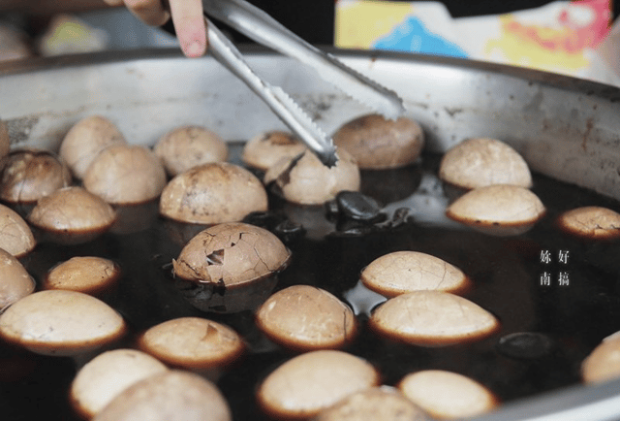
Find the depth of the brown egg at (432,319). In centimetres, please.
=> Around 47.7 centimetres
How far back from the lens is the tong handle at (272,97) (centimetres)?
=> Around 55.7 centimetres
What's the depth to the point at (228,195) (centimetres)?
=> Around 58.9 centimetres
Range to the point at (350,285) (centimetres)?
=> Around 52.3 centimetres
Checking: how far is the point at (257,237) from the point at (228,195) (centimetres)?
=> Around 6.2 centimetres
The point at (159,4) closer than 70 centimetres to the lens? True or false?
=> True
